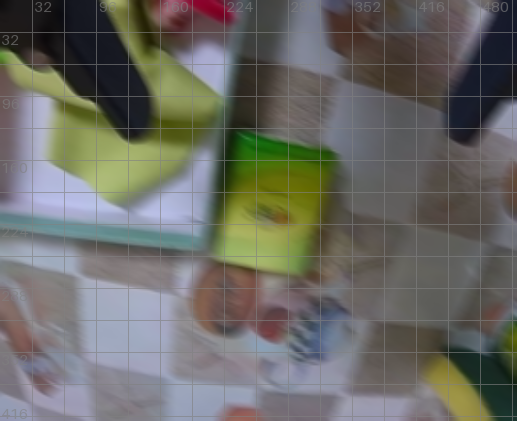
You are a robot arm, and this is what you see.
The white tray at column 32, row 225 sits 17.2 cm from the camera.
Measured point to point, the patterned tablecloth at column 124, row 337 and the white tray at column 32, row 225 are 9.5 cm apart.
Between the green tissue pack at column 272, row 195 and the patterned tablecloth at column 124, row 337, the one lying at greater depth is the patterned tablecloth.
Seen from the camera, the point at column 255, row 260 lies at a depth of 18.3 cm.
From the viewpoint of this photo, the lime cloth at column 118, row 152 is 17.8 cm away.
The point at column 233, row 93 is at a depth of 17.9 cm.
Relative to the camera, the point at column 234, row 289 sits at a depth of 21.3 cm.
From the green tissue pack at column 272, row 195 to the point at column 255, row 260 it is 3.4 cm.
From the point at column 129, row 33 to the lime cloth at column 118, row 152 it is 6.0 cm.
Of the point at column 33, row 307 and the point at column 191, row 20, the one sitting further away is the point at column 33, row 307.
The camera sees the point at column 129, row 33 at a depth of 14.1 cm.
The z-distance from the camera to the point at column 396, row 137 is 18.6 cm.
